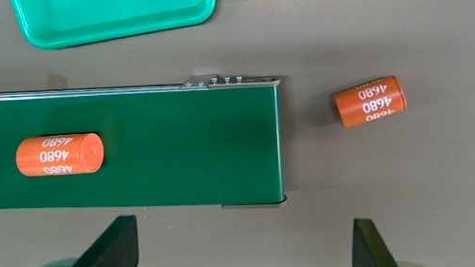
Prompt: Compared to 20 mm, is the orange cylinder at (x=77, y=153) wider?
Response: Yes.

